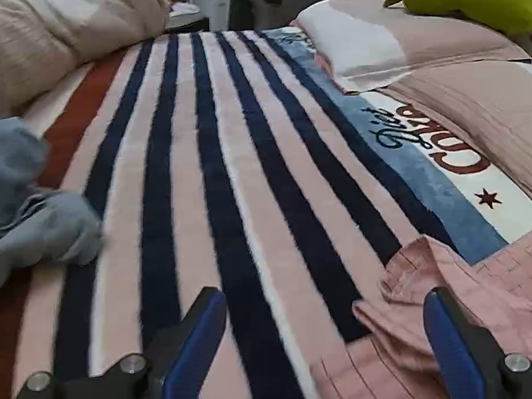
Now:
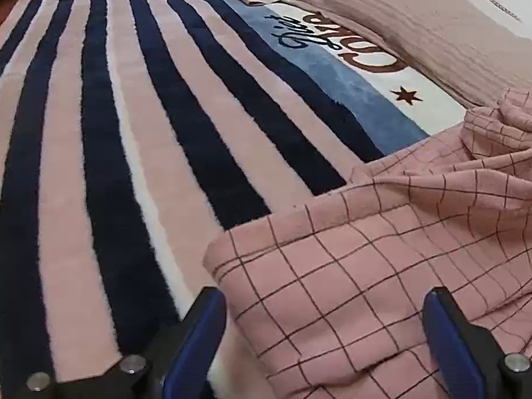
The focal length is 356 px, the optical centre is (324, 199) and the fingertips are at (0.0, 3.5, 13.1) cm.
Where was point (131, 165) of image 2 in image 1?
[258, 265]
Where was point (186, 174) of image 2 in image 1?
[306, 278]
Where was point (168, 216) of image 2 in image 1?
[292, 313]
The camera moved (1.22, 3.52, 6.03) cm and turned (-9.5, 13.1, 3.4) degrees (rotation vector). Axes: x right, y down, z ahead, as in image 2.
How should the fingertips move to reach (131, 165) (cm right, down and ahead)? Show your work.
In image 1: (258, 265)
Lens distortion: too large to triangulate
Depth: about 21.0 cm
Right of the camera: about -12.8 cm
Down from the camera: about -2.2 cm
Offset = (right, down, depth) - fingertips = (-12.8, -2.2, 21.0) - (0.0, 3.5, 13.1) = (-12.8, -5.7, 7.9) cm
Would the fingertips close on that exact spot? no
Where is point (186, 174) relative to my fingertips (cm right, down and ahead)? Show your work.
In image 1: (306, 278)
Lens distortion: small
Without the rotation = (306, 278) rotated by (9.5, -13.1, -3.4) degrees = (226, 223)
Disparity in y = 223 - 174 = 49 px
Pixels from centre = 223 - 199 = 24 px
Depth = (focal length * move down - pixels from centre * move ahead) / disparity = (356 * 3.52 - 24 * 6.03) / 49 = (1253.12 - 144.72) / 49 = 1108.4 / 49 = 22.6 cm
Right of the camera: about -9.3 cm
Down from the camera: about -1.6 cm
Offset = (right, down, depth) - fingertips = (-9.3, -1.6, 22.6) - (0.0, 3.5, 13.1) = (-9.3, -5.1, 9.5) cm
Would the fingertips close on that exact spot? no
